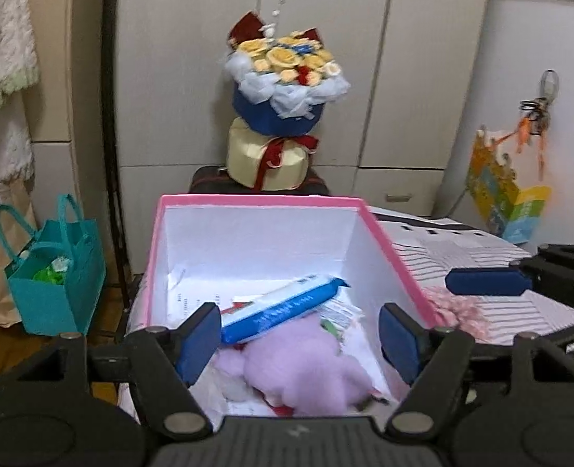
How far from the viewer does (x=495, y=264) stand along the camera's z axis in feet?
1.779

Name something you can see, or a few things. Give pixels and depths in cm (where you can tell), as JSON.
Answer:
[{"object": "purple plush", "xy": [308, 370], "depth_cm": 25.7}, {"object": "teal bag", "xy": [56, 274]}, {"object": "pink-rimmed white box", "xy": [389, 248], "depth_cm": 34.7}, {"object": "flower bouquet", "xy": [287, 81], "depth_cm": 71.0}]

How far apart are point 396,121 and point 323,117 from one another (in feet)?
0.777

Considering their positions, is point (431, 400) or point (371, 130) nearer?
point (431, 400)

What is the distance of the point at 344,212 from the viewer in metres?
0.401

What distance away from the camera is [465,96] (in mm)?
1114

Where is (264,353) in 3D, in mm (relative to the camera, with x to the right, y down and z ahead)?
(-16, 87, 275)

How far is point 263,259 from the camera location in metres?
0.419

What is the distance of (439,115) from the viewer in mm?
1135

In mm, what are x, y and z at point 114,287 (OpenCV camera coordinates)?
(-583, 186, 1217)

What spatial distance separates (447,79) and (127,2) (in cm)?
94.8

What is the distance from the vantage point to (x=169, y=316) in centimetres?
37.4

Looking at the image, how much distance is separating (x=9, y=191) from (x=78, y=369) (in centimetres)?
110.1

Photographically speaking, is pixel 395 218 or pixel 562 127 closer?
pixel 395 218

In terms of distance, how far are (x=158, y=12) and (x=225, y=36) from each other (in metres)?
0.183

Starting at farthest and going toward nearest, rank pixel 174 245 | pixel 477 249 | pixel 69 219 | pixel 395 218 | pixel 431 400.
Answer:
1. pixel 69 219
2. pixel 395 218
3. pixel 477 249
4. pixel 174 245
5. pixel 431 400

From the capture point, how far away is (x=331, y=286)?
12.58 inches

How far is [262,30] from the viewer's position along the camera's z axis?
0.750m
